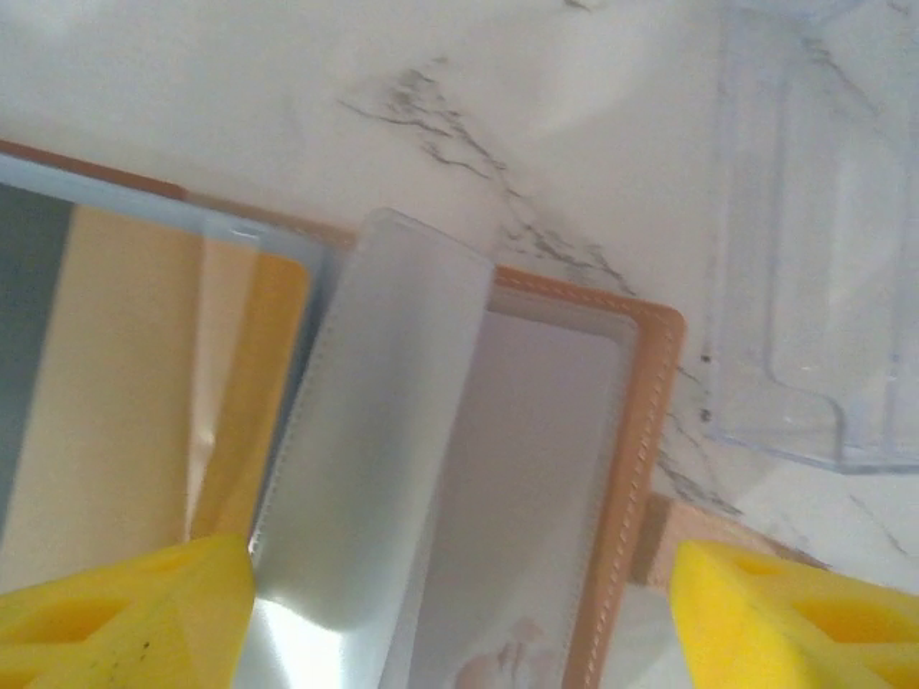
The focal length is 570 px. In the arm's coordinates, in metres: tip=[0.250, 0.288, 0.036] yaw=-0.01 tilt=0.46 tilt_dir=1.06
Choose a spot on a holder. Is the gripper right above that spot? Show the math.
Holder: pixel (632, 475)
Where the gripper would land: (434, 518)
Offset right in the image ≈ 0.046 m
Offset up in the image ≈ 0.007 m
Image right, in the arm's axes = (cos(yaw), sin(yaw)) = (cos(-0.01), sin(-0.01)) = (1.000, -0.010)
Image up, in the arm's axes = (-sin(yaw), cos(yaw)) = (0.010, 1.000)
Move = offset right × image right + offset up × image up = 0.046 × (1.000, -0.010) + 0.007 × (0.010, 1.000) = (0.046, 0.007) m
Target = tip + move = (0.250, 0.288) + (0.046, 0.007) = (0.296, 0.295) m
Length of the move = √(0.046² + 0.007²) = 0.047 m
Lined up (within 0.02 m)? 0.047 ≥ 0.02, so no
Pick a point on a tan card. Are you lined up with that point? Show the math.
Tan card: pixel (129, 388)
Where the gripper would land: (434, 518)
Offset right in the image ≈ -0.051 m
Offset up in the image ≈ 0.030 m
Image right, in the arm's axes = (cos(yaw), sin(yaw)) = (cos(-0.01), sin(-0.01)) = (1.000, -0.010)
Image up, in the arm's axes = (-sin(yaw), cos(yaw)) = (0.010, 1.000)
Move = offset right × image right + offset up × image up = -0.051 × (1.000, -0.010) + 0.030 × (0.010, 1.000) = (-0.051, 0.031) m
Target = tip + move = (0.250, 0.288) + (-0.051, 0.031) = (0.199, 0.319) m
Length of the move = √((-0.051)² + 0.031²) = 0.060 m
Lined up (within 0.02 m)? 0.060 ≥ 0.02, so no
